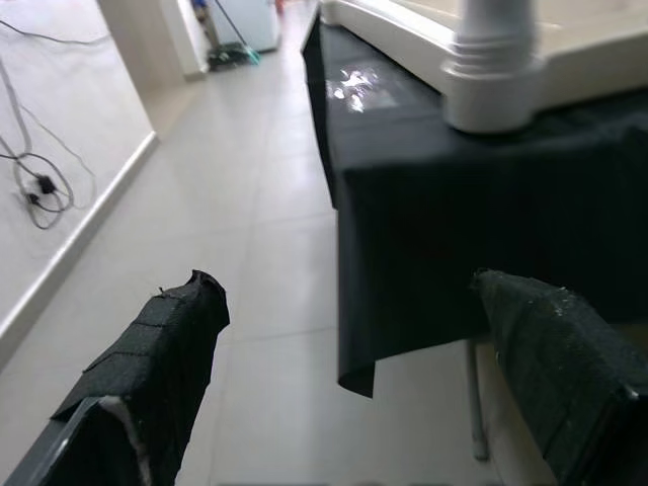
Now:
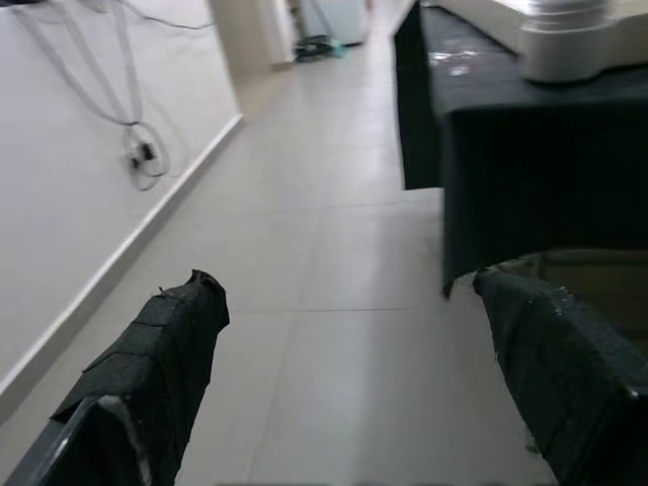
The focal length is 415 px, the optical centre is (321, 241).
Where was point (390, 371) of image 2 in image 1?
[335, 394]
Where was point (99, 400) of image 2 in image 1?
on the gripper
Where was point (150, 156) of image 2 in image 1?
[49, 189]
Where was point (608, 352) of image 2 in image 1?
on the gripper
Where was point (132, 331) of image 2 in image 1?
on the gripper
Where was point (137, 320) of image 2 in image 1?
on the gripper
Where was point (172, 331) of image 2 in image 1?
on the gripper
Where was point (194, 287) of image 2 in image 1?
on the gripper
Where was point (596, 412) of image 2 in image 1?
on the gripper
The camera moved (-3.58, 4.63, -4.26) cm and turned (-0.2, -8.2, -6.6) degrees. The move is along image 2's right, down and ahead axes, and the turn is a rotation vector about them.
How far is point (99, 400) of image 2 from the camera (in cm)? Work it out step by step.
Same point in image 1: it moves with the camera, so can't triangulate
Depth ≈ 6.2 cm
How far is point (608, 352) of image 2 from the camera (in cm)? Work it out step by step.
Same point in image 1: it moves with the camera, so can't triangulate
Depth ≈ 6.5 cm
